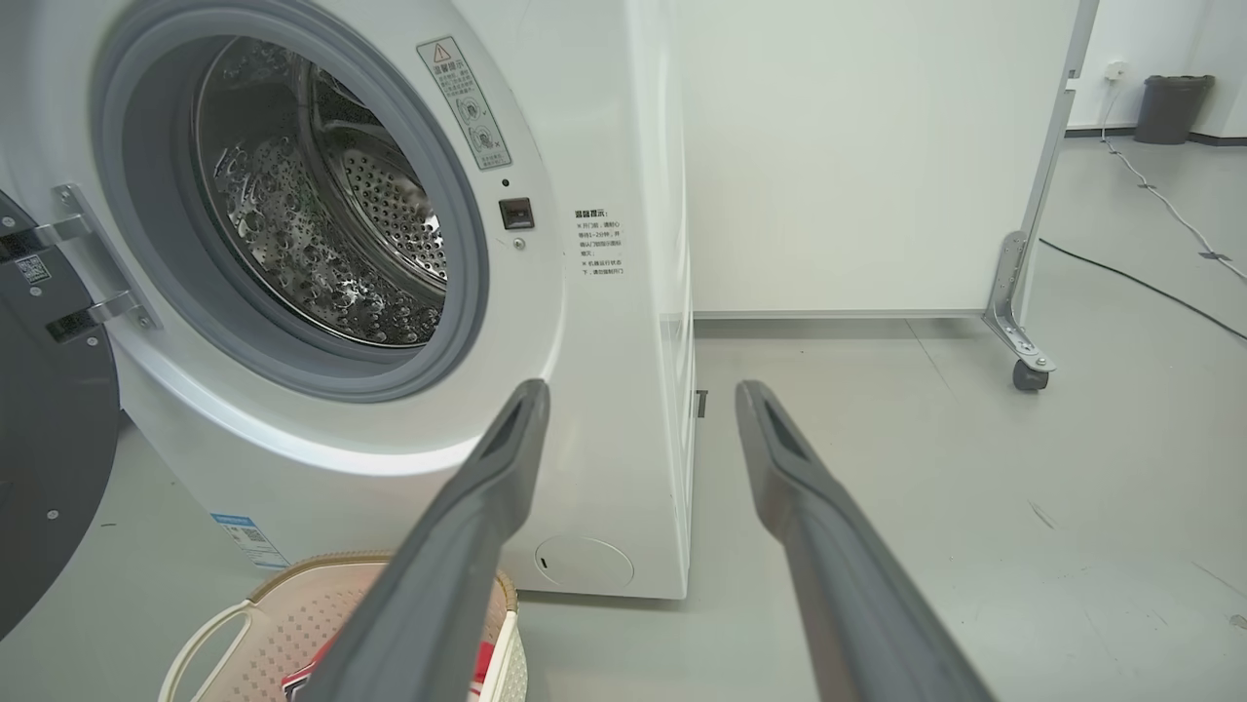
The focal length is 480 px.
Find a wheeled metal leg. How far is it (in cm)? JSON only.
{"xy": [1033, 369], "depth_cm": 76.3}
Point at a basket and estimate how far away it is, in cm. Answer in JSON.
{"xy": [296, 610], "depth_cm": 47.3}
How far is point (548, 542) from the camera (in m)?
0.483
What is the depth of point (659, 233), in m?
0.317
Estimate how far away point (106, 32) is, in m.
0.294
